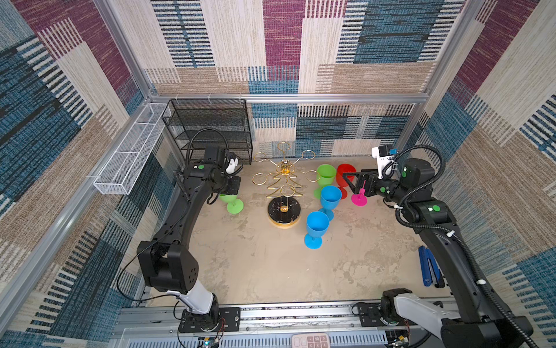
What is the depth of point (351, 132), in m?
1.147
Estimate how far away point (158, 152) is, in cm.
104.6
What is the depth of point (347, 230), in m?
0.956
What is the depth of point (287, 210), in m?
0.998
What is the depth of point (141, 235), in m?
0.891
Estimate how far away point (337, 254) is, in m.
0.890
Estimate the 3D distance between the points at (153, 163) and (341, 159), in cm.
95.0
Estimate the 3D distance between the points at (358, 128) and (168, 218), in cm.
98.0
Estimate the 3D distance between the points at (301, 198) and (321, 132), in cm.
36.5
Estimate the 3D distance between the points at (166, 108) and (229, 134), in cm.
32.1
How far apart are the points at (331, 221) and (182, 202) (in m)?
0.678
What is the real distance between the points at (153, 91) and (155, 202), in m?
0.481
